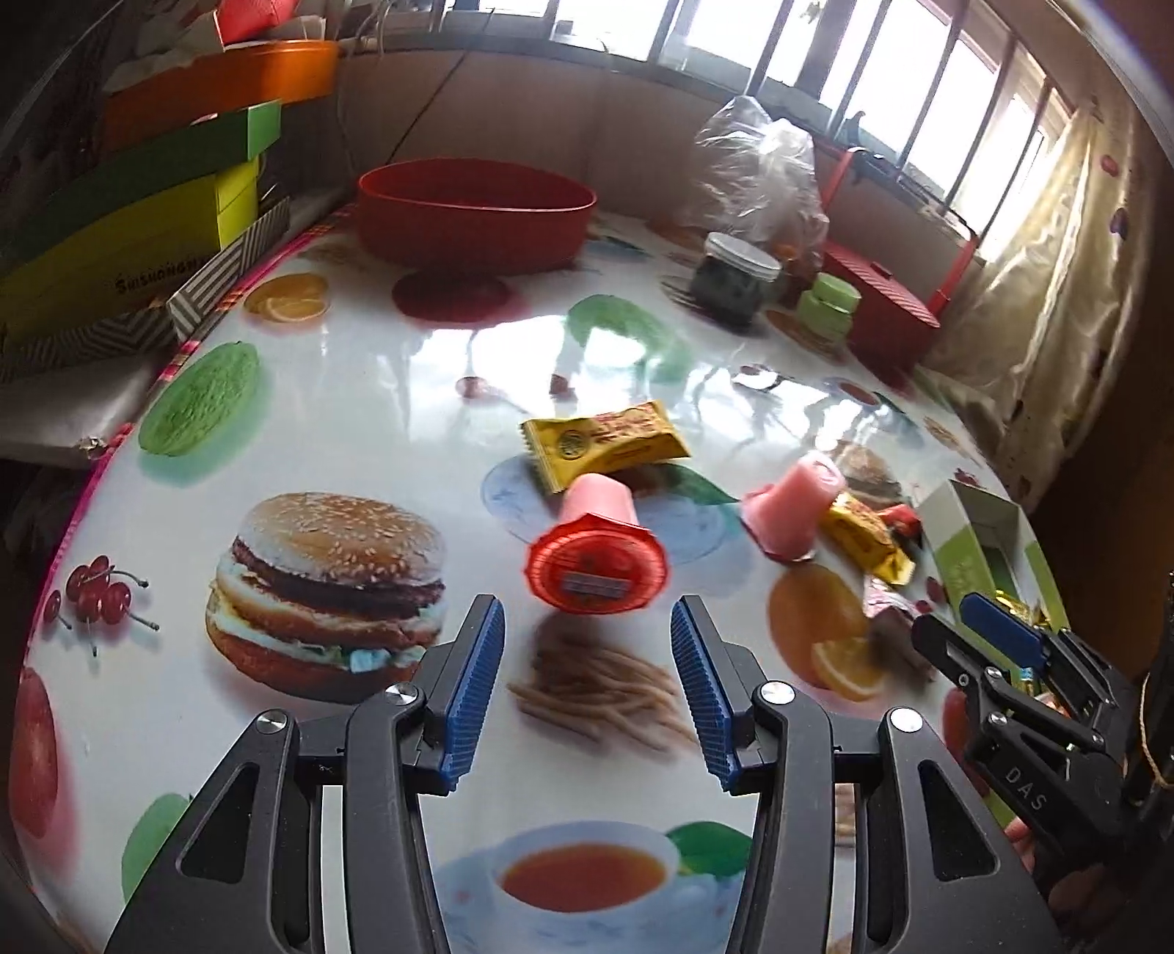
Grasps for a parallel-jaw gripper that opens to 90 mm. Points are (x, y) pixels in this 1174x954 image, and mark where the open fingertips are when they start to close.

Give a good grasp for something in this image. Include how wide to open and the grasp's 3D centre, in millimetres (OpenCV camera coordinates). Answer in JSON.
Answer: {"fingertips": [[523, 516], [683, 600]], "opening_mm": 67, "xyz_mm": [8, 24, 164]}

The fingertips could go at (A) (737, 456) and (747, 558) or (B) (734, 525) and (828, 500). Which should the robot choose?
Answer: B

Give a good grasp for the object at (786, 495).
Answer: [[780, 468], [803, 569]]

